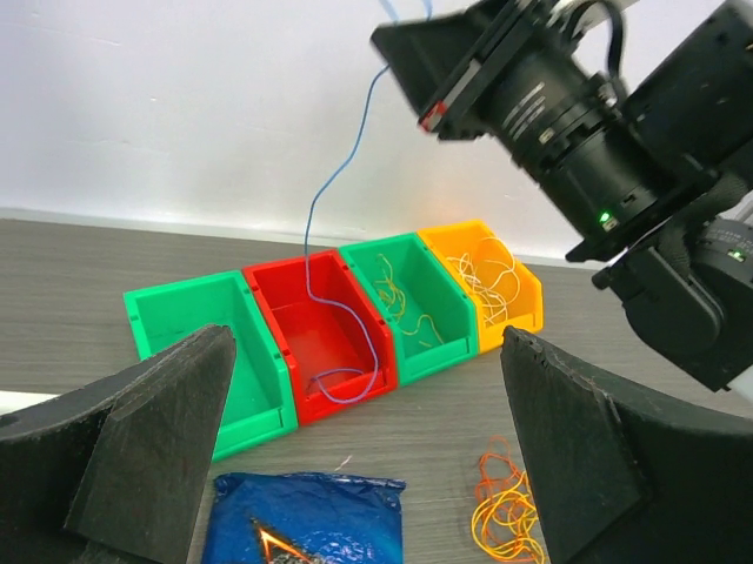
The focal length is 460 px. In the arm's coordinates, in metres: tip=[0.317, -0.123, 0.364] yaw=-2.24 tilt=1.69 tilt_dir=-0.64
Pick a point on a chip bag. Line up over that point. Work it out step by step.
Chip bag: pixel (291, 517)
Spot straight below the gripper: below the image
Error right in the image ≈ 0.001 m
Error up in the image ≈ 0.055 m
Image right, in the arm's axes = (cos(yaw), sin(yaw)) = (cos(-2.24), sin(-2.24)) = (-0.620, -0.784)
Image up, in the arm's axes = (-sin(yaw), cos(yaw)) = (0.784, -0.620)
Move = error right · image right + error up · image up = 0.001 · (-0.620, -0.784) + 0.055 · (0.784, -0.620) = (0.042, -0.035) m
New position = tip + move = (0.317, -0.123) + (0.042, -0.035) = (0.359, -0.158) m
Distance to move = √(0.042² + (-0.035)²) = 0.055 m
Lined up to begin with (within 0.02 m)? 0.055 ≥ 0.02, so no
